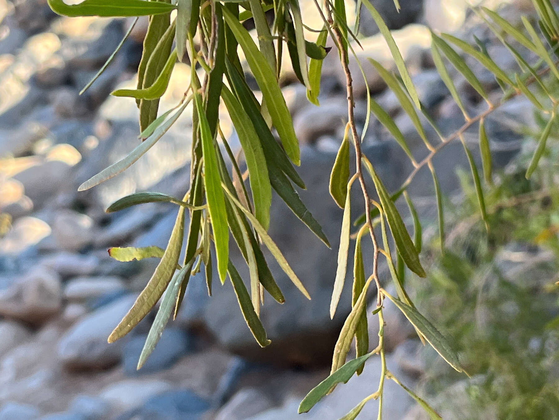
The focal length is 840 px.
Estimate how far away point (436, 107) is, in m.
2.182
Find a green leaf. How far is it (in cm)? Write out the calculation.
Location: (214, 192)
Edges: (197, 93), (224, 279)
Size in pixels = √((224 - 197)² + (279 - 93)²) = 188 px
True size ≈ 6.5 cm
Depth = focal length × true size / size in pixels = 840 × 6.5 / 188 = 29.0 cm
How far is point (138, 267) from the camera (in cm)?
258.3
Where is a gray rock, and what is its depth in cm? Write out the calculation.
Location: (94, 338)
Edges: (68, 366), (134, 295)
Size in pixels = √((134 - 68)² + (366 - 295)²) = 97 px
True size ≈ 24.2 cm
Depth = focal length × true size / size in pixels = 840 × 24.2 / 97 = 209.6 cm
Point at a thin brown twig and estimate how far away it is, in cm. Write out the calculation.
Location: (356, 148)
Edges: (327, 7), (381, 302)
Size in pixels = √((381 - 327)² + (302 - 7)²) = 300 px
True size ≈ 11.2 cm
Depth = focal length × true size / size in pixels = 840 × 11.2 / 300 = 31.4 cm
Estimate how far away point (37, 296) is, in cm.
236.3
